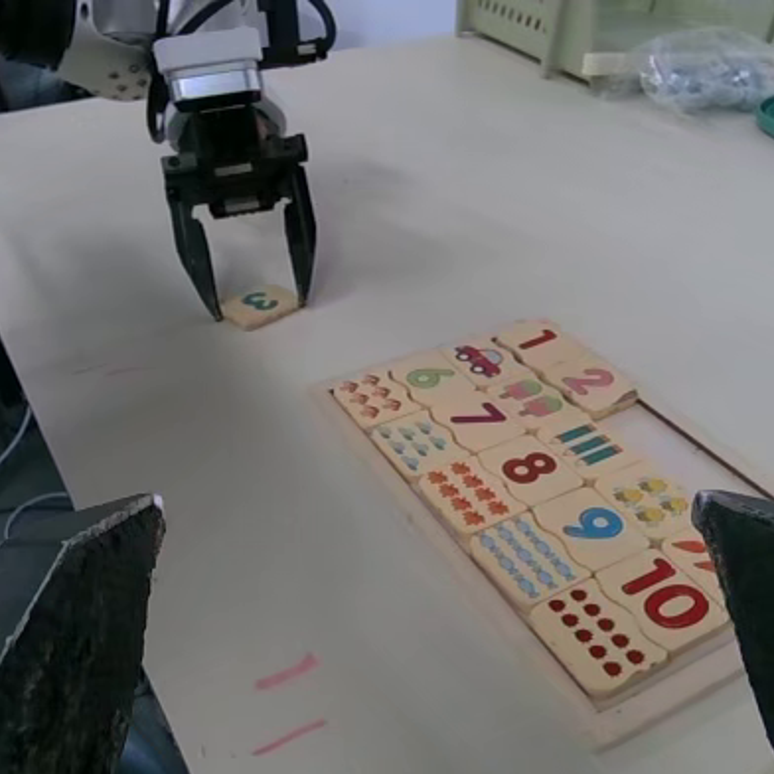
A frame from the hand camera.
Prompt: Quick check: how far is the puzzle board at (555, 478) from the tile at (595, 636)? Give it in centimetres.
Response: 7.4 cm

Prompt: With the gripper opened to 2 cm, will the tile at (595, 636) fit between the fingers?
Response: no

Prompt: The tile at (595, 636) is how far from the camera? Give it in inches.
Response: 9.4 in

